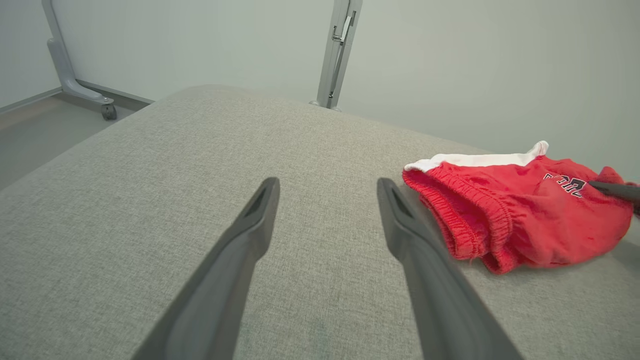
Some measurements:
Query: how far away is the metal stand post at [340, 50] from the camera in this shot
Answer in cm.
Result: Looking through the camera, the metal stand post at [340, 50] is about 64 cm away.
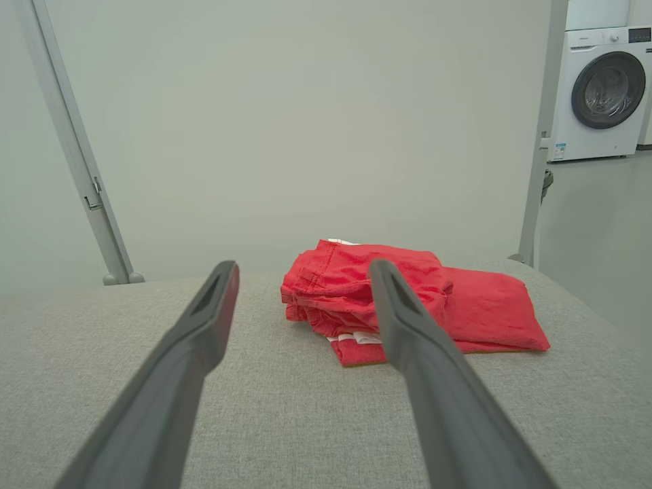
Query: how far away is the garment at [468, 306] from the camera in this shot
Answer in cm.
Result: Looking through the camera, the garment at [468, 306] is about 33 cm away.
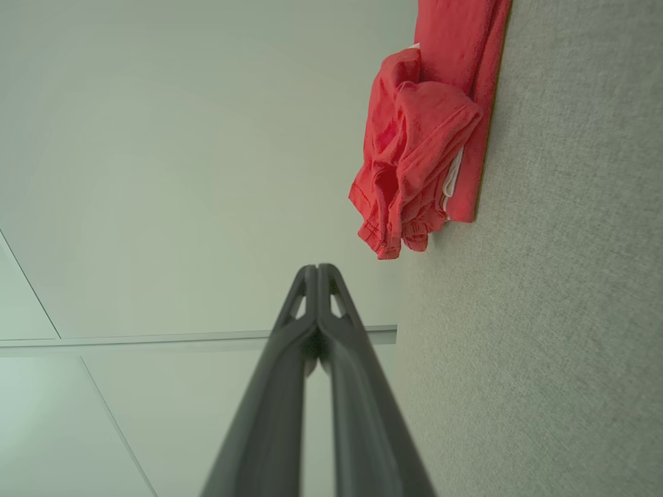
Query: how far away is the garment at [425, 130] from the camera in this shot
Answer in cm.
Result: Looking through the camera, the garment at [425, 130] is about 22 cm away.
